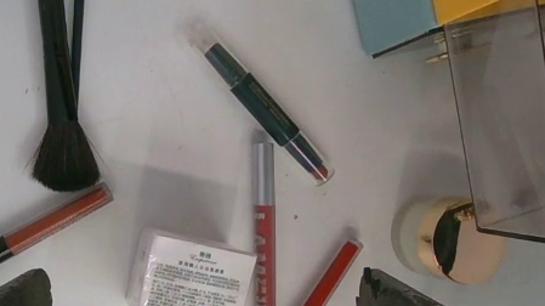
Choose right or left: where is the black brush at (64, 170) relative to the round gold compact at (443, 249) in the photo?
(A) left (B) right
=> (A)
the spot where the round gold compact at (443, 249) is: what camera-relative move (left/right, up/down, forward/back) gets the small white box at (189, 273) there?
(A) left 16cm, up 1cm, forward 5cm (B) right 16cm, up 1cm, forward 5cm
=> (B)
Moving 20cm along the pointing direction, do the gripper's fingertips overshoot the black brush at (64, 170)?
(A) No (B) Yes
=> (B)
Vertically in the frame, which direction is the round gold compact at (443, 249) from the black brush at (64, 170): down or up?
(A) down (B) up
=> (A)
